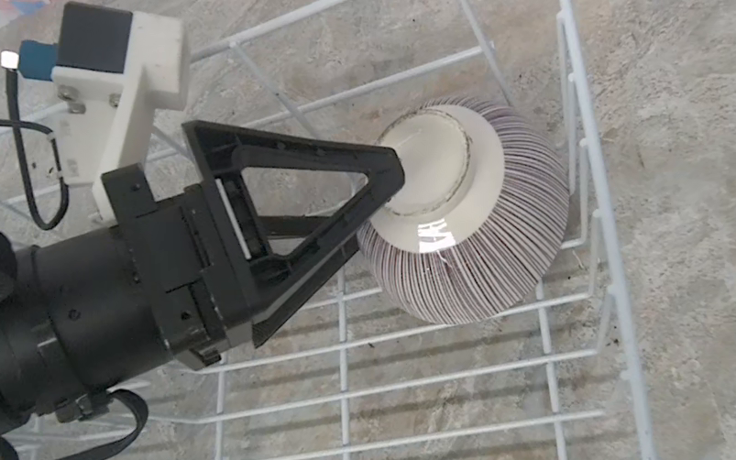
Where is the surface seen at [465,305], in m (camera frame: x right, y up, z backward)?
(0.044, -0.032, -0.274)

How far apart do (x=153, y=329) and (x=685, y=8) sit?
0.303 meters

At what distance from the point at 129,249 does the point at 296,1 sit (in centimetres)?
29.9

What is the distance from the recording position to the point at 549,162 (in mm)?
272

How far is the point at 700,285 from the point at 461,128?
13.6 cm

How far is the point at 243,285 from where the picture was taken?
8.47 inches

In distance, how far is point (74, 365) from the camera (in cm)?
24.6

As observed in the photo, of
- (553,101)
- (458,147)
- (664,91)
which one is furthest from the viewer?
(553,101)

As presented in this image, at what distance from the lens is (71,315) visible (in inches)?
9.54

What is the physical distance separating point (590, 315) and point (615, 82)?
0.125 metres

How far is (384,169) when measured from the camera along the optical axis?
0.250m

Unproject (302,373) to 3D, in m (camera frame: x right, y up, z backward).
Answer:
(-0.036, -0.080, -0.377)

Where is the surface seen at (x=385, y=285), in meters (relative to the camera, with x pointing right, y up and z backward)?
(0.010, -0.024, -0.290)

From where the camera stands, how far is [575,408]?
0.948 ft

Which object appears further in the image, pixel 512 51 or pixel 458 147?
pixel 512 51

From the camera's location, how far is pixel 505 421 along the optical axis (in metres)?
0.305

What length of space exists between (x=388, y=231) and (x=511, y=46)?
0.529 ft

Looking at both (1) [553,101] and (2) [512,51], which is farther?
(2) [512,51]

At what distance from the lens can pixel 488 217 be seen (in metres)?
0.260

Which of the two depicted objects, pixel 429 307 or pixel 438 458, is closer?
pixel 429 307

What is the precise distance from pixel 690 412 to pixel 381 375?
0.165 m

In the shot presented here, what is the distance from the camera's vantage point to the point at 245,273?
0.216 m

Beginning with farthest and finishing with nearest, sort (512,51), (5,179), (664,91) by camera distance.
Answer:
(5,179) → (512,51) → (664,91)
